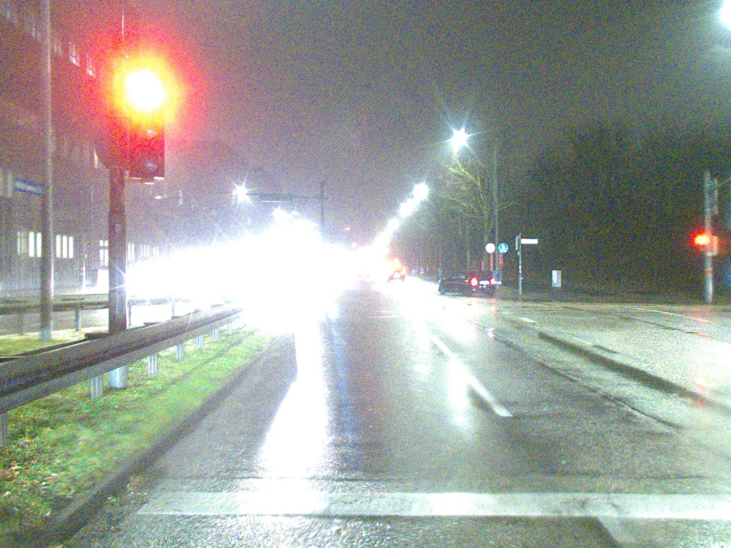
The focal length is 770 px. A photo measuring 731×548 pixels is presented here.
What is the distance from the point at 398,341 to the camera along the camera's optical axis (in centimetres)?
1610

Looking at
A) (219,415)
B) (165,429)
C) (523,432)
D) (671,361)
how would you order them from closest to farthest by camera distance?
(165,429), (523,432), (219,415), (671,361)

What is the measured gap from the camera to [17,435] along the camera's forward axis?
5.84 metres

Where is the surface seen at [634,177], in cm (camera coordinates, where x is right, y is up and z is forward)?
(1912, 653, 5406)

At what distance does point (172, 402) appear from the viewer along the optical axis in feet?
25.5

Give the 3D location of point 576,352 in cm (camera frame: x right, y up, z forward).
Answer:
(393, -138, 1422)

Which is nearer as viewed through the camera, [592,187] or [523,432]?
[523,432]

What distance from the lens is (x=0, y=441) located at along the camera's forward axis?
18.5 feet

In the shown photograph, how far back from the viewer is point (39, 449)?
557 centimetres

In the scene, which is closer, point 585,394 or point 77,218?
point 585,394

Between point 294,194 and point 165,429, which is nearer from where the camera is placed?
point 165,429

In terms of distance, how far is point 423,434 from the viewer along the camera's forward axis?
23.9ft

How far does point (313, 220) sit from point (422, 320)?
20.6m

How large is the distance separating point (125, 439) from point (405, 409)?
346cm

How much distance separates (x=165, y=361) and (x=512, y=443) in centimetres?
547

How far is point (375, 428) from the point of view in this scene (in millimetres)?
7609

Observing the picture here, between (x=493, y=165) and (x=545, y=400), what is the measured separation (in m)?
48.3

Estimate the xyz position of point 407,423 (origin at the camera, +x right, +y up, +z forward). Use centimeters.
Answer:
(43, -145, 786)

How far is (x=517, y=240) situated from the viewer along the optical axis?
45.8 meters

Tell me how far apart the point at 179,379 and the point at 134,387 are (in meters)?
0.63

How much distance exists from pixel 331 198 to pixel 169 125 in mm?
33439

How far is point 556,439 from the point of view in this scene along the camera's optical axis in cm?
714

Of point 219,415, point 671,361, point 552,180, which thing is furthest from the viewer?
point 552,180
